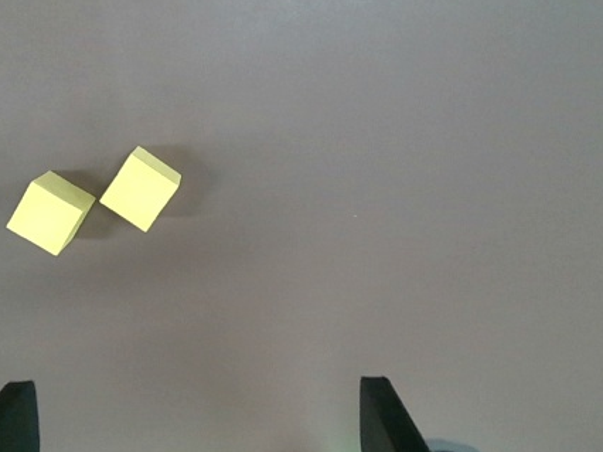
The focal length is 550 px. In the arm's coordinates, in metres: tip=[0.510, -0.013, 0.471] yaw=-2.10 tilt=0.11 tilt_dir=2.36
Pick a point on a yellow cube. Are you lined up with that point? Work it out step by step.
Yellow cube: pixel (145, 183)
Spot straight below the gripper: (232, 151)
Error right in the image ~ -0.089 m
Error up in the image ~ -0.023 m
Image right, in the arm's axes = (cos(yaw), sin(yaw)) = (cos(-2.10), sin(-2.10)) = (-0.505, -0.863)
Image up, in the arm's axes = (-sin(yaw), cos(yaw)) = (0.863, -0.505)
Move = error right * image right + error up * image up = -0.089 * (-0.505, -0.863) + (-0.023) * (0.863, -0.505) = (0.025, 0.088) m
Goal = tip + move = (0.510, -0.013) + (0.025, 0.088) = (0.535, 0.075) m
Length of the move = sqrt(0.025**2 + 0.088**2) = 0.091 m
Lined up (within 0.02 m)? 0.091 >= 0.02, so no
